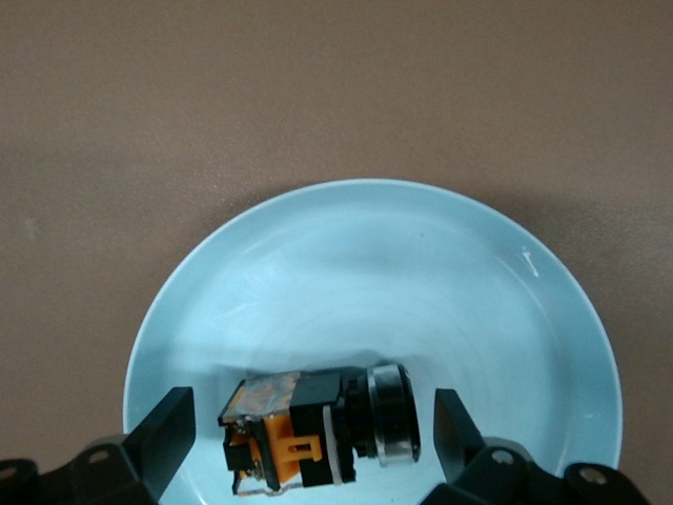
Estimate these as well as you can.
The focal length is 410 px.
Query: Does the light blue plate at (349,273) lie on the left-hand or right-hand side of the gripper?
Result: Right, that's it.
